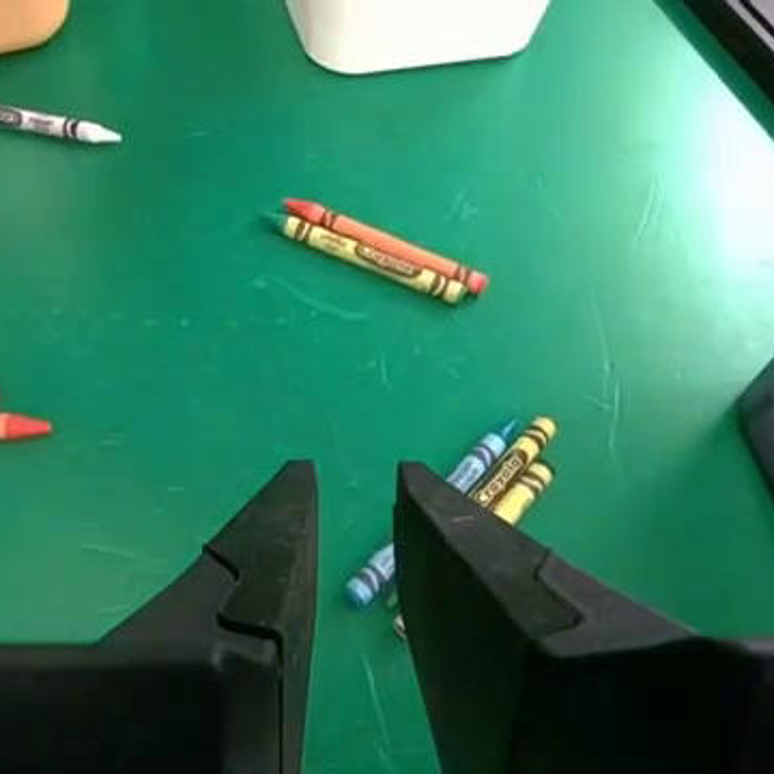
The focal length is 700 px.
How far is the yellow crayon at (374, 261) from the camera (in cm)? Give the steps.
True size ≈ 8.4 cm
Opposite edges: (274, 222), (464, 296)
Size in the image = √((464 - 274)² + (296 - 222)²) = 204 px
Depth = focal length × true size / size in the image = 700 × 8.4 / 204 = 28.8 cm
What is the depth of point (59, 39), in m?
0.351
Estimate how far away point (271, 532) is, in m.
0.079
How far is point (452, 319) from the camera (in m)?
0.281
